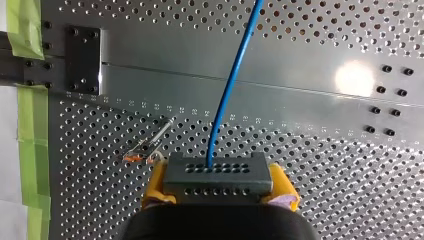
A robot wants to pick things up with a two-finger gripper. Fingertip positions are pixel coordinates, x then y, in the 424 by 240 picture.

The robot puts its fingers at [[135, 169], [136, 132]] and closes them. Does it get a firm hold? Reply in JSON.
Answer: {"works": true}

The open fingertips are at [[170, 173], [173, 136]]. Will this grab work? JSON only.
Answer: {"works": false, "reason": "misses"}

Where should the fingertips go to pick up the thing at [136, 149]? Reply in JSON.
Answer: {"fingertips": [[139, 169], [146, 134]]}

